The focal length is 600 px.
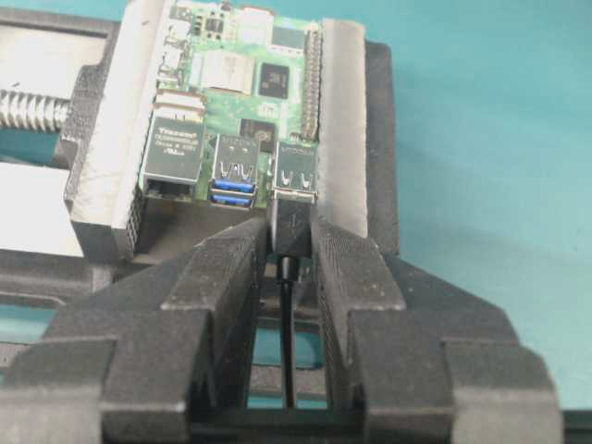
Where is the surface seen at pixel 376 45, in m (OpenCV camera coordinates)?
(0.032, -0.071, 0.233)

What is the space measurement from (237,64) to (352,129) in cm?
4.6

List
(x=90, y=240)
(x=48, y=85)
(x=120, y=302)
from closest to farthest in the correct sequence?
(x=120, y=302), (x=90, y=240), (x=48, y=85)

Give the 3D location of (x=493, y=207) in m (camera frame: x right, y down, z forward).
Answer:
(0.089, -0.010, 0.267)

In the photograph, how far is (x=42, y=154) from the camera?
0.816ft

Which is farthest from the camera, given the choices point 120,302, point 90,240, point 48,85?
point 48,85

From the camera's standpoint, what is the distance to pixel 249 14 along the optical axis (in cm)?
22.0

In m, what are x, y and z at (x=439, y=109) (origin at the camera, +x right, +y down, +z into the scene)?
(0.070, -0.057, 0.285)

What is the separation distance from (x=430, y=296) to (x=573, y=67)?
26.2 cm

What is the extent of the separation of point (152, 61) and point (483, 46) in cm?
18.0

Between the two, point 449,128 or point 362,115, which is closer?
point 362,115

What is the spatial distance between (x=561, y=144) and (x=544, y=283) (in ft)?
0.25

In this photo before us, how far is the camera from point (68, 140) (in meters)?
0.20

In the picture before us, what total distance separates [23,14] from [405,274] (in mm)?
234

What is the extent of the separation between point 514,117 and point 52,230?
21.5 cm

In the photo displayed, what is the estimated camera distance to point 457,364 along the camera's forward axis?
0.255 ft

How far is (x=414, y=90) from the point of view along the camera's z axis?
28.7 centimetres

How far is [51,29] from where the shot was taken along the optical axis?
266mm

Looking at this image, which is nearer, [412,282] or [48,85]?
[412,282]

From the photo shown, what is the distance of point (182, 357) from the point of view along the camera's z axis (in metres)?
0.08

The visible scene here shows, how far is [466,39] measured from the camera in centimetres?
30.7

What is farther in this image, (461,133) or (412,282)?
(461,133)

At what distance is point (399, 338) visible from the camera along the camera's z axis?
0.280 feet
